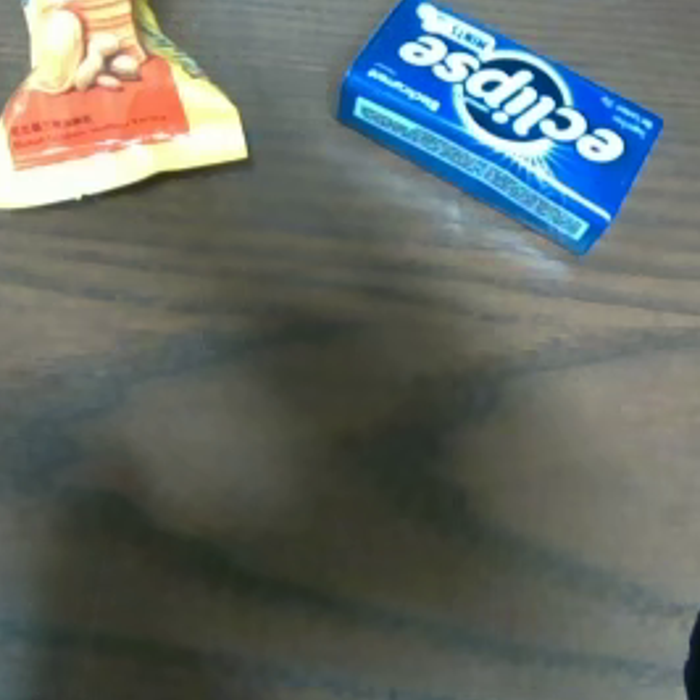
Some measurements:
### Estimate the physical length of the blue Eclipse gum box at pixel (469, 103) from the picture. [mm] Tell me briefly.
Looks like 75 millimetres.

### 17 millimetres of clearance, enough for the blue Eclipse gum box at pixel (469, 103)?
No.

### Tell me the distance from the viewpoint to the yellow-orange snack packet at pixel (117, 111). [mm] Tell me briefly.
Estimated at 210 millimetres.

### How far does the camera sit from the blue Eclipse gum box at pixel (469, 103) (mm)? Tell me briefly.
About 216 millimetres from the camera.

